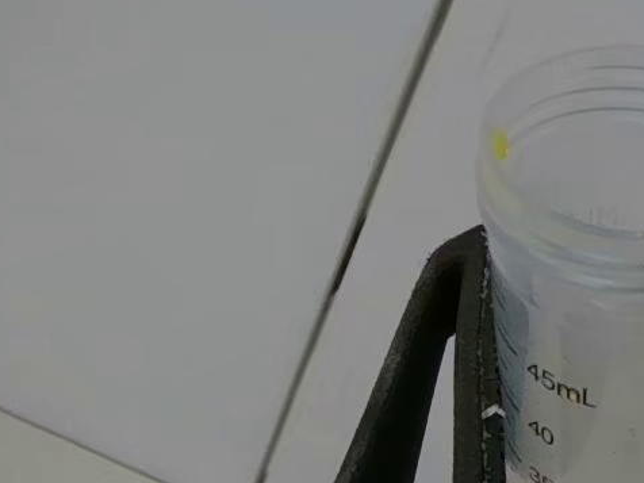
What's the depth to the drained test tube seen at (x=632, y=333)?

12.7 cm or so.

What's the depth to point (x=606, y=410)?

13.7 cm or so.

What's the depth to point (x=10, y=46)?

35.2 cm or so.

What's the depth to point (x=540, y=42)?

27.0 cm or so.

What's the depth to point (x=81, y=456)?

47.7 cm or so.

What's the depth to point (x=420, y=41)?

28.6 cm or so.

